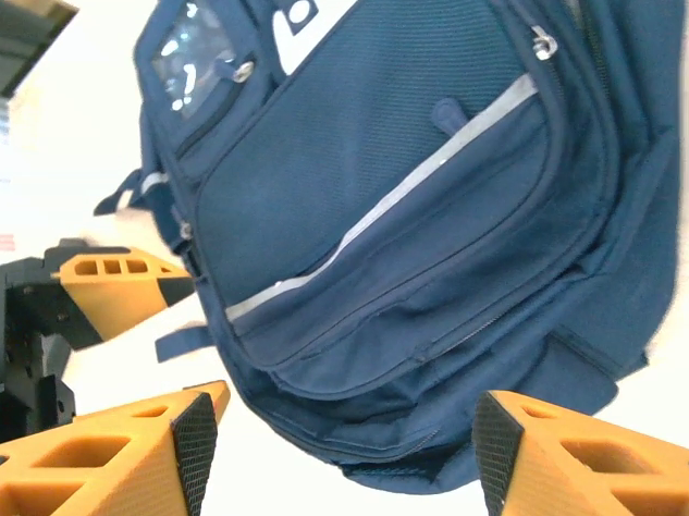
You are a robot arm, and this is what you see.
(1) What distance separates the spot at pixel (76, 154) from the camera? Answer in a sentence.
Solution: In camera coordinates, the spot at pixel (76, 154) has a depth of 59.2 centimeters.
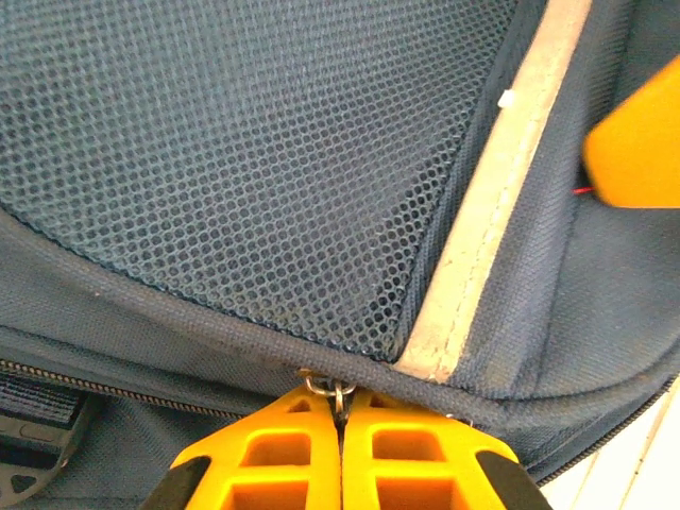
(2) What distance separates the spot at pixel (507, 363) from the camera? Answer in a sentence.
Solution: In camera coordinates, the spot at pixel (507, 363) has a depth of 7.7 centimeters.
